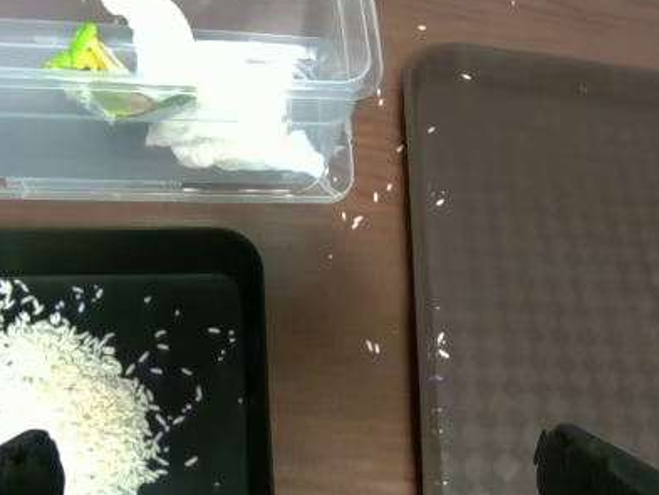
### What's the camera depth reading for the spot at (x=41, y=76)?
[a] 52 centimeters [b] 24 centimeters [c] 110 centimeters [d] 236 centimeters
[b] 24 centimeters

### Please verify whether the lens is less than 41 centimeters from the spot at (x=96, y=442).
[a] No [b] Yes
[b] Yes

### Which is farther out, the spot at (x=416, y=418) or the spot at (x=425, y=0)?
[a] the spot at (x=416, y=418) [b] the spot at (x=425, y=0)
[b] the spot at (x=425, y=0)

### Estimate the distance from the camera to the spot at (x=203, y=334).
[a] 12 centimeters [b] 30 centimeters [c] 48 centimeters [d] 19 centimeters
[b] 30 centimeters

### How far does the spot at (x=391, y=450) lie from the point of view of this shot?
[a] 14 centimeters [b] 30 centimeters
[b] 30 centimeters

